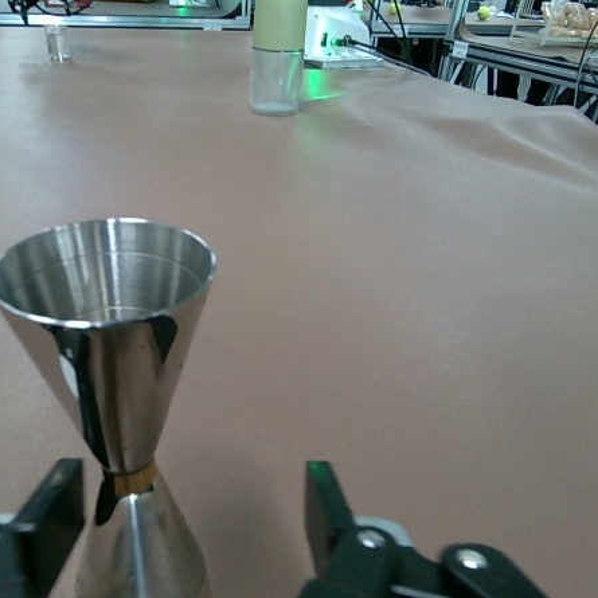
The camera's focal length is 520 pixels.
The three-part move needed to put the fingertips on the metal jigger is 2.1 cm left, 6.2 cm up and 2.9 cm back.
